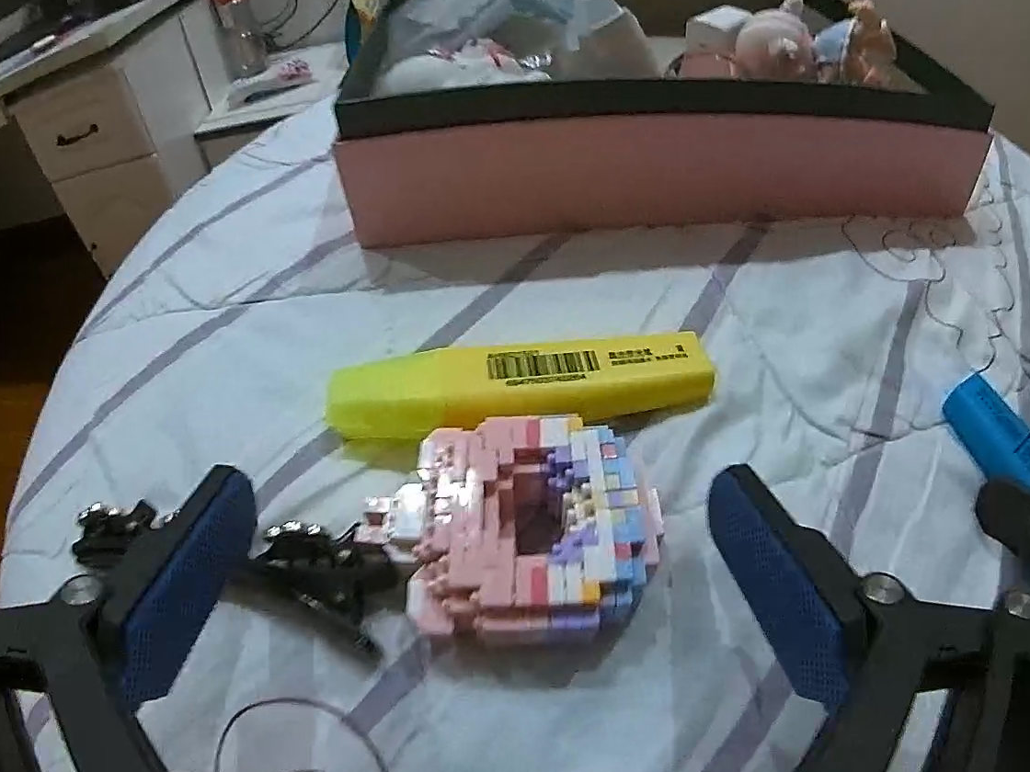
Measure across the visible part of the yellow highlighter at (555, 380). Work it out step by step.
Real span: about 10.3 cm
Edges: (327, 402), (713, 366)
Apparent span = sqrt((713 - 327)^2 + (402 - 366)^2) = 388 px
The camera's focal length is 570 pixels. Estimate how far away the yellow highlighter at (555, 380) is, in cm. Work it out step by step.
Distance = focal length * real span / apparent span = 570 * 10.3 / 388 = 15.1 cm
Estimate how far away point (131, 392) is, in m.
0.165
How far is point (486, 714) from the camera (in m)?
0.095
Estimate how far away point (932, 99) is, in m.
0.160
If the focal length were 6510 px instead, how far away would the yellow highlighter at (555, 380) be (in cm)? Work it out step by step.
Distance = focal length * real span / apparent span = 6510 * 10.3 / 388 = 172.8 cm
